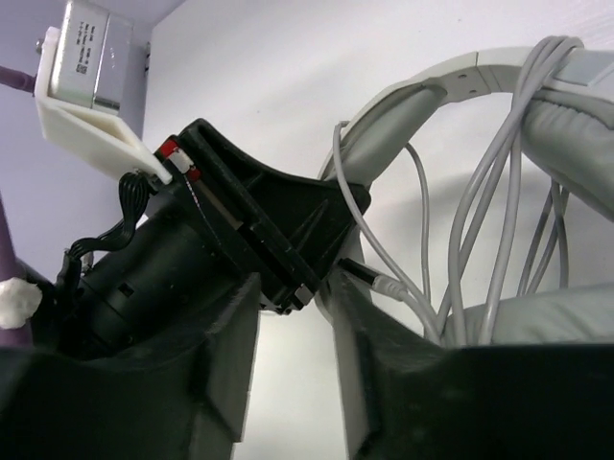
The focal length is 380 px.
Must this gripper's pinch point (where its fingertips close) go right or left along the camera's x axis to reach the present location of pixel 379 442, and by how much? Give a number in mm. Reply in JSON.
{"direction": "right", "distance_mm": 18}

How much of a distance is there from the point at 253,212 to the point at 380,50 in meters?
0.284

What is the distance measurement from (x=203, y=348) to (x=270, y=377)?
34.8cm

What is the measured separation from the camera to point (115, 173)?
168mm

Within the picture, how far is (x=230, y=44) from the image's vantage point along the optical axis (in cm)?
53.8

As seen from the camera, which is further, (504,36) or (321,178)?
(504,36)

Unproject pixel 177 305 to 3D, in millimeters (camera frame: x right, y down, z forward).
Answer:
(-53, 29, 153)

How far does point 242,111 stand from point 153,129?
9.03 inches

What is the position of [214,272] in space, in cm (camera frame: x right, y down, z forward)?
(-4.1, 1.7, 16.4)

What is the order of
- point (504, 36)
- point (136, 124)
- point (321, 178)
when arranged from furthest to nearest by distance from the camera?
point (136, 124) > point (504, 36) > point (321, 178)

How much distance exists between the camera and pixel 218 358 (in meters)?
0.084

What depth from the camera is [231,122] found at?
508 millimetres

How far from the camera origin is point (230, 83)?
0.523m

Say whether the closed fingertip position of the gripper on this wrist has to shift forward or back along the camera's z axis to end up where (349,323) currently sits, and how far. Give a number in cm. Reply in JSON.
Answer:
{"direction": "back", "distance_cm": 5.3}

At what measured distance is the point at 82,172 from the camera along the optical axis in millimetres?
647

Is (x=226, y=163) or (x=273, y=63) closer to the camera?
(x=226, y=163)

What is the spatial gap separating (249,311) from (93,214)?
2.087 feet

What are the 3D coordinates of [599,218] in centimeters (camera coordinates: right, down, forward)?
(18.9, -0.9, 24.4)

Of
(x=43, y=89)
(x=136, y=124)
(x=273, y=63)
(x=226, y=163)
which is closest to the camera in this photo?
(x=43, y=89)

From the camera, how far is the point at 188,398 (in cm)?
6.5

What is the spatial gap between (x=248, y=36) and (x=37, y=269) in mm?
473

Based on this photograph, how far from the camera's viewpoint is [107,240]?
155 mm

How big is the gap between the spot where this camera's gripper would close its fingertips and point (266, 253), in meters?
0.030

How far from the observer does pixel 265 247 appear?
17.2 cm

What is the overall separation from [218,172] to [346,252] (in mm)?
85

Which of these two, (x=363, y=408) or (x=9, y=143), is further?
(x=9, y=143)

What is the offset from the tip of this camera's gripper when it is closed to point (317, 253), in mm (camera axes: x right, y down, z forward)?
(9, -9, 47)
